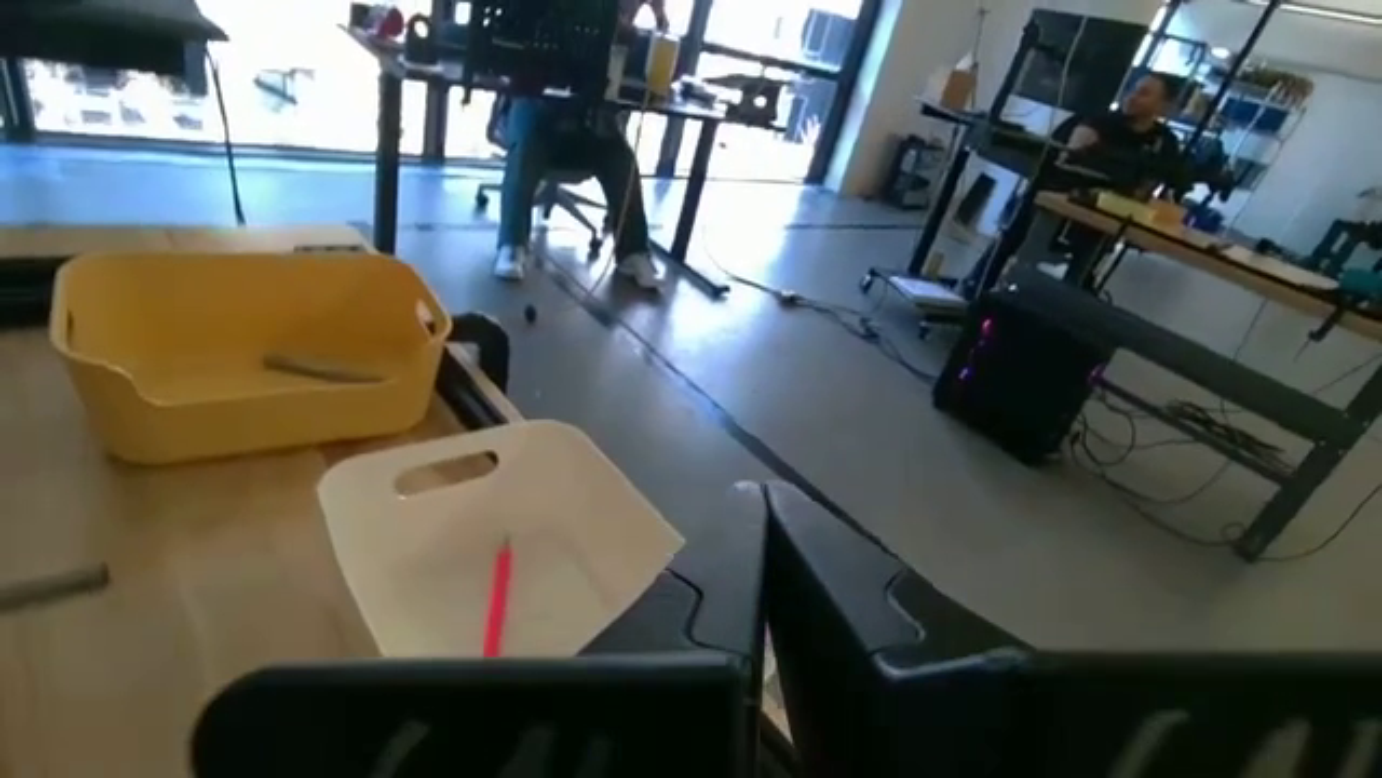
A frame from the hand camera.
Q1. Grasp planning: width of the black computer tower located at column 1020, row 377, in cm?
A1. 50.4 centimeters

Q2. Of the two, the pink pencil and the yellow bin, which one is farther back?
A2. the yellow bin

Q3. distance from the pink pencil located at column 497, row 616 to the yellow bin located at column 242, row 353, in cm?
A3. 29.6 centimeters

